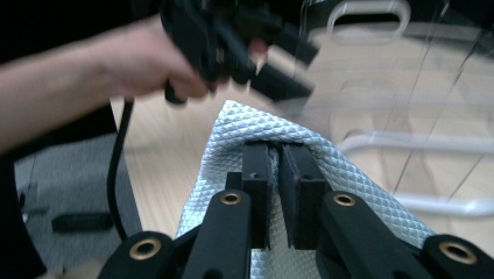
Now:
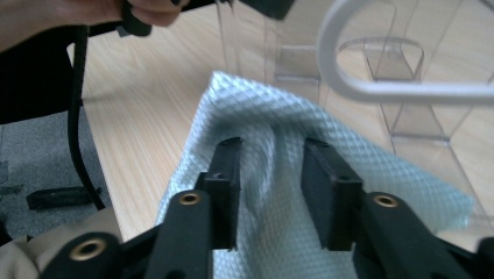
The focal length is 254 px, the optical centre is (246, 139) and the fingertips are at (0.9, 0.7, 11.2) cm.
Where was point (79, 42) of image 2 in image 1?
[128, 104]
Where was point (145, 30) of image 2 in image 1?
[180, 100]
